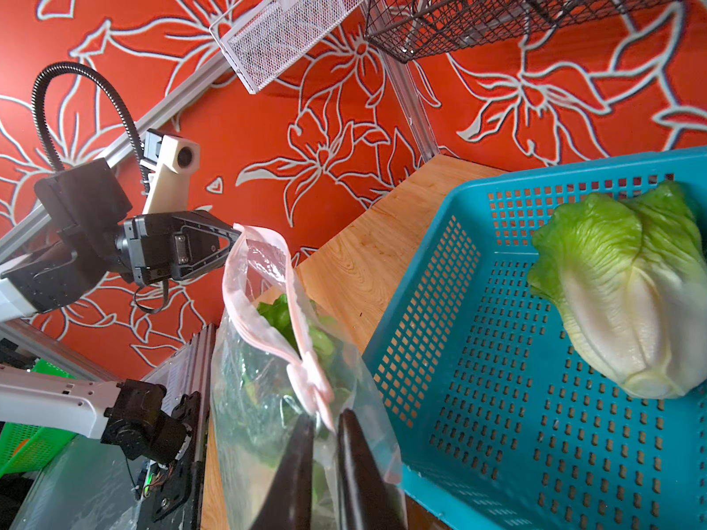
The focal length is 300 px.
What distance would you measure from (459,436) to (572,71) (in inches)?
16.87

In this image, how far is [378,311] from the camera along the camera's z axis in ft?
1.678

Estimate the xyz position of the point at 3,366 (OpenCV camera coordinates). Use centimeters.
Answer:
(-49.4, 13.4, 37.6)

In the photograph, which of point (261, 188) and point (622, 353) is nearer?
point (622, 353)

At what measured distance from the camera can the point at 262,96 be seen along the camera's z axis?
2.011 ft

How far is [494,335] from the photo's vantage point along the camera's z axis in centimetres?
38.5

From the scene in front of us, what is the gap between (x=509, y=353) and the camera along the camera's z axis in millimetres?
360

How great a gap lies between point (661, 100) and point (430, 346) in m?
0.343

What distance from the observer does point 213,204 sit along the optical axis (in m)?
0.668

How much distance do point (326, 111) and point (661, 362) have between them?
654 millimetres

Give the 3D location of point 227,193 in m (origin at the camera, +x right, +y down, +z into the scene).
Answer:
(-0.297, -0.157, 0.669)

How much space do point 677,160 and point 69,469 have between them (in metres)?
1.174

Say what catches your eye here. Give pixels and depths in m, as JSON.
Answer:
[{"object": "basket", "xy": [484, 413], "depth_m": 0.331}]

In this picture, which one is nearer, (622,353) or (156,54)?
(622,353)

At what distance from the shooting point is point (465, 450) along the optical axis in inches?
12.52

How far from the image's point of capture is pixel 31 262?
301 mm

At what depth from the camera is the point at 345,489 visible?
68 millimetres

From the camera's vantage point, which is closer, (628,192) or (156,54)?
(628,192)
